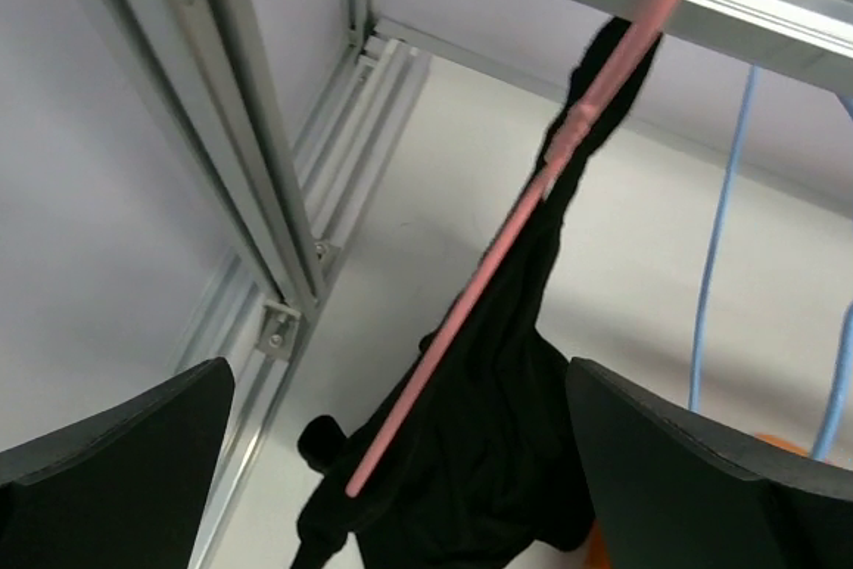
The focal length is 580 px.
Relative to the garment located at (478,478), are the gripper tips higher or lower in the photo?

higher

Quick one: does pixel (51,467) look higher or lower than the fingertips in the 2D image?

lower

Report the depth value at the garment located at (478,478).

51.1 cm

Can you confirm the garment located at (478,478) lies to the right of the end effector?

yes

